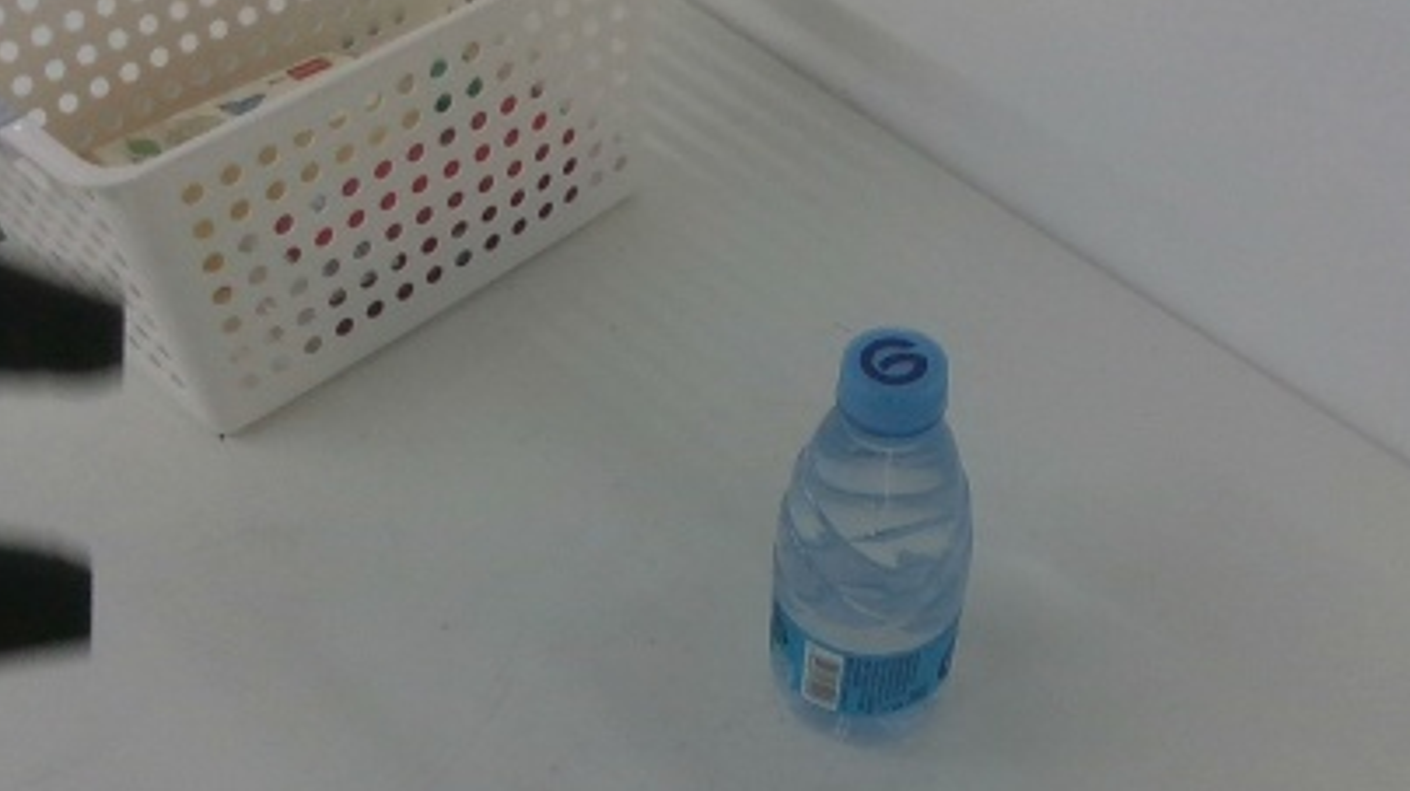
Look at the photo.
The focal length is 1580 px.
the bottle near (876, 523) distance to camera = 47.9 centimeters
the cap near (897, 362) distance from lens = 45.2 centimeters
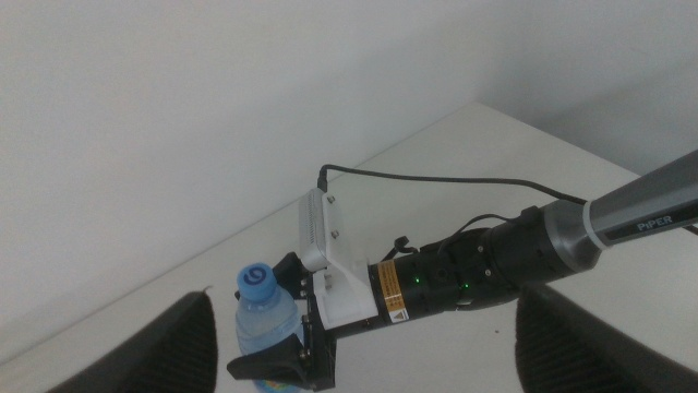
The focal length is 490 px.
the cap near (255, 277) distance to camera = 42.1 centimeters
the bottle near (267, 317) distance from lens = 41.6 centimeters
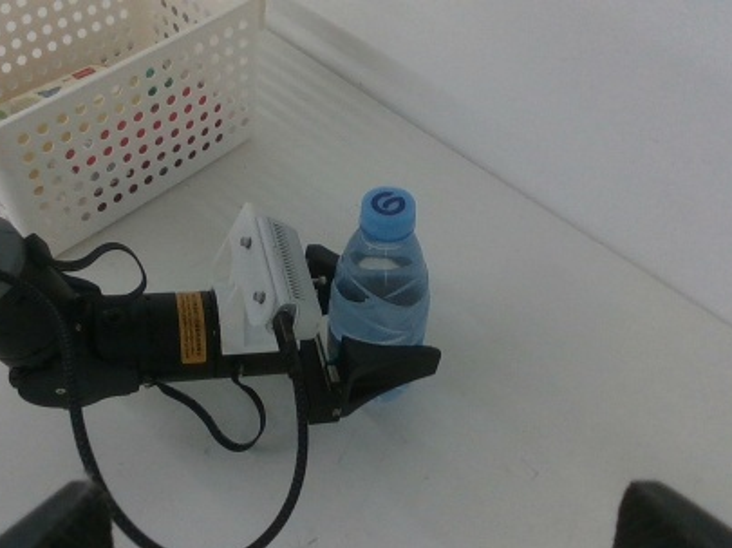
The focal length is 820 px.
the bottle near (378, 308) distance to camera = 47.6 centimeters
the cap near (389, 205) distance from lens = 45.1 centimeters
